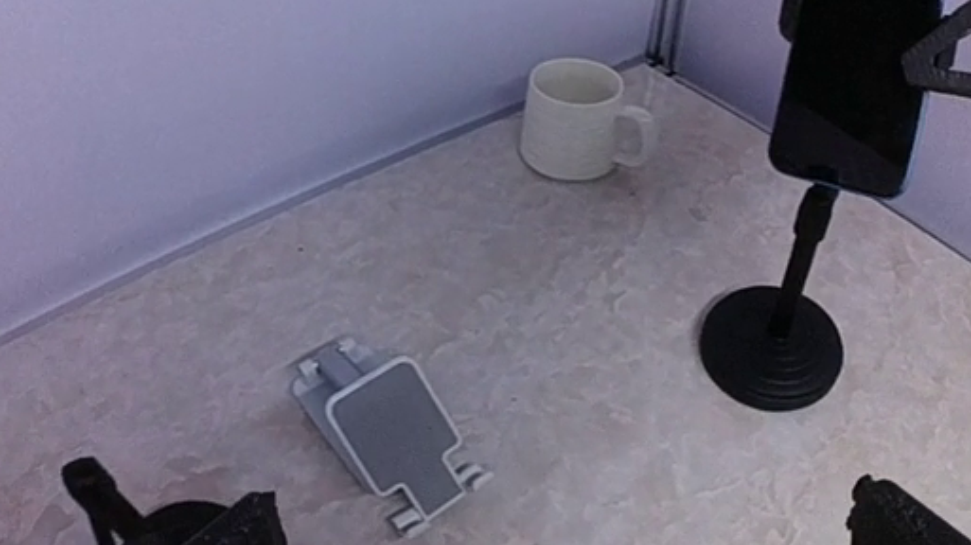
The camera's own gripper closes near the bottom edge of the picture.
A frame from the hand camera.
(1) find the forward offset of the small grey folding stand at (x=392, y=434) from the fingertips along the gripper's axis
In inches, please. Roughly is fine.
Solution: 8
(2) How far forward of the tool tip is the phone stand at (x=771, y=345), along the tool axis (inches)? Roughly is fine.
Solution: 13
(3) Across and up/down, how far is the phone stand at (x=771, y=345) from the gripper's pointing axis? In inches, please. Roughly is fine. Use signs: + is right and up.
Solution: 6, -9
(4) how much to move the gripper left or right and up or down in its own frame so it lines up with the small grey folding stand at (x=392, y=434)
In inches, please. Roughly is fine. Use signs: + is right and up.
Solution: -4, -8
